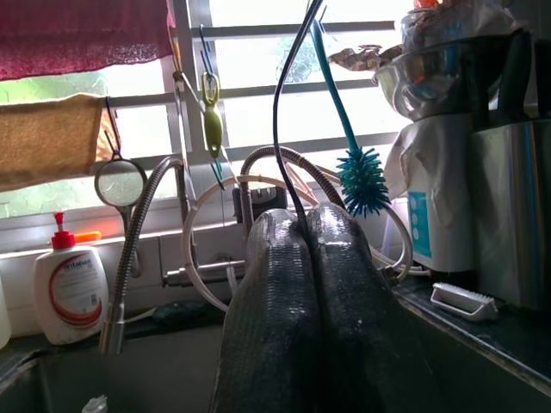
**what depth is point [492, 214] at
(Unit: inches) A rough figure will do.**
Looks like 17 in.

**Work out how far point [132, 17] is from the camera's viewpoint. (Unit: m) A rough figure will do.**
About 0.51 m from the camera.

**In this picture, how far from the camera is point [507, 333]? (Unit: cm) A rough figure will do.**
Roughly 36 cm.

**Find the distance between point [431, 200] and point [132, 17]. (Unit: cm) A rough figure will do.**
It's about 52 cm.

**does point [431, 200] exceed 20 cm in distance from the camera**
yes

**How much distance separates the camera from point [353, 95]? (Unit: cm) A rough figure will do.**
It's roughly 65 cm from the lens.

